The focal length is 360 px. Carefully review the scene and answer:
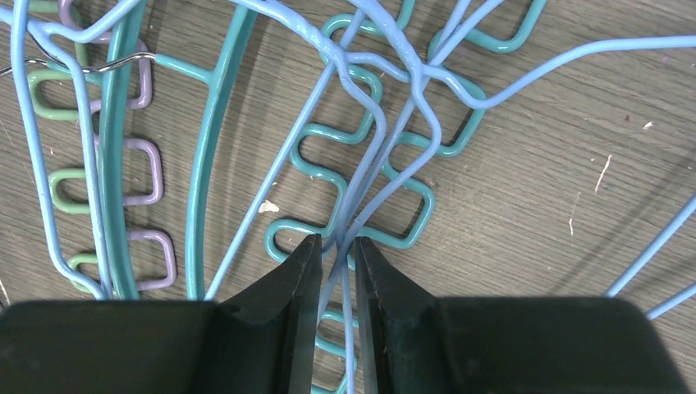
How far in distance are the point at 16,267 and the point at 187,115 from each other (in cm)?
14.3

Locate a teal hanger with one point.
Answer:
(199,198)

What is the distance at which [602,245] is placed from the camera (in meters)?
0.162

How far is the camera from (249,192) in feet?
0.571

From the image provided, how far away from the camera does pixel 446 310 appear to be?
3.4 cm

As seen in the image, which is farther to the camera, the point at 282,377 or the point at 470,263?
the point at 470,263

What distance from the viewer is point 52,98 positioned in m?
0.172

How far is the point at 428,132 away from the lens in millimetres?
157

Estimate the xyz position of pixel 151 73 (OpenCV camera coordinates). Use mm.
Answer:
(-90, -60, 164)

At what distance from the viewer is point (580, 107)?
0.485 feet

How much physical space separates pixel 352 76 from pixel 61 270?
17.9 centimetres

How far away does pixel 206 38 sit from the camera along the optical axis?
157mm

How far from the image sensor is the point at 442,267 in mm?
173

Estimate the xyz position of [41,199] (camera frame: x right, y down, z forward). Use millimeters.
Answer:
(-145, -1, 169)

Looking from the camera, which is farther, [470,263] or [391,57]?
[470,263]

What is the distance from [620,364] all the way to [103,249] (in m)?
0.182

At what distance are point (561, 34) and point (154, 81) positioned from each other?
0.585ft

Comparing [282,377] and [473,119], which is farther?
[473,119]

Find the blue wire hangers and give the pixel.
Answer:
(322,43)
